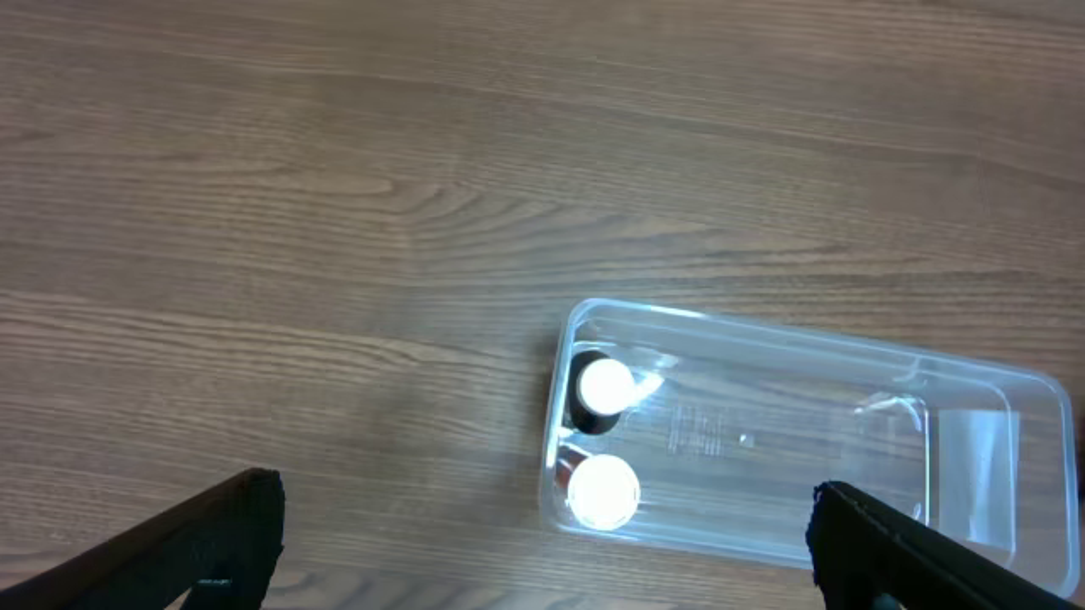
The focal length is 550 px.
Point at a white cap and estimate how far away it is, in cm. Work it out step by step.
Position in the image: (604, 485)
Endpoints: (604, 454), (604, 529)
Size in the image = 529 - 454 = 75 px
True size ≈ 3.4 cm
Distance = focal length · true size / size in the image = 550 · 3.4 / 75 = 24.9 cm
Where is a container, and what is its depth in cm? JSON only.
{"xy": [773, 409], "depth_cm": 42.0}
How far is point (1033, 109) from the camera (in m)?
0.503
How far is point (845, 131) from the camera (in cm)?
47.8
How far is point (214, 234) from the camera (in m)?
0.404
